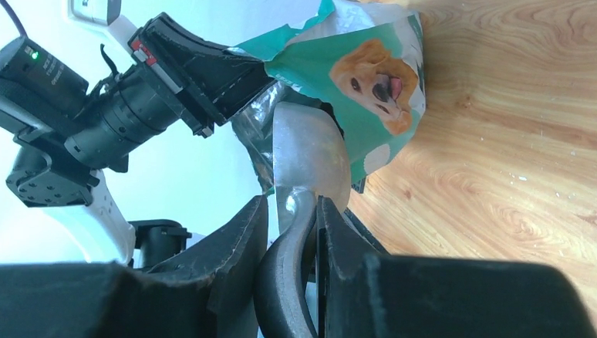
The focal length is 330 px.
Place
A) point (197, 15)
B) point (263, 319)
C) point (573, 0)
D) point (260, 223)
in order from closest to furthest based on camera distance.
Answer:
point (263, 319) → point (260, 223) → point (573, 0) → point (197, 15)

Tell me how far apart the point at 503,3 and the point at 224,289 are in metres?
0.447

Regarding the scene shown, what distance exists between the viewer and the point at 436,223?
467 millimetres

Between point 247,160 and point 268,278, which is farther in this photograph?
point 247,160

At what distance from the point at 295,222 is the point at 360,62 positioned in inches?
9.41

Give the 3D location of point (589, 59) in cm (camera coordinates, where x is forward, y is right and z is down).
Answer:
(28.7, 25.8, -9.7)

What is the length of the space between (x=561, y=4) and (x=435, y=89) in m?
0.180

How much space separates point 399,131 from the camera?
1.159ft

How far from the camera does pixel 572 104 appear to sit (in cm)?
29.8

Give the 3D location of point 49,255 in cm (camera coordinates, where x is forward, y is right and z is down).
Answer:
(81.7, -61.5, 21.4)

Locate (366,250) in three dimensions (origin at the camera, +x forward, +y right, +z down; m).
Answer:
(0.083, 0.017, 0.020)

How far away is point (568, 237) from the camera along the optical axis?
0.983 feet

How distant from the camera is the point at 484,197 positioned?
389 millimetres

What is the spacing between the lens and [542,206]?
1.059 feet

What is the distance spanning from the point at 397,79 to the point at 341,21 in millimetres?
85

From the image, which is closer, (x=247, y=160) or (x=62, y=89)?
(x=62, y=89)

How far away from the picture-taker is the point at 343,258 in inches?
3.08

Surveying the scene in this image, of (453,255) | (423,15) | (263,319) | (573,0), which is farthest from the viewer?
(423,15)

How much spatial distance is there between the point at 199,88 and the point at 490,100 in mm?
328

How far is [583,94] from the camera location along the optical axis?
29.0cm

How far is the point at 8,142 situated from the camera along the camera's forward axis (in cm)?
70.7

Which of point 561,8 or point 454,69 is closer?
point 561,8

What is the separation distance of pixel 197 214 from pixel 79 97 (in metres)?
0.657
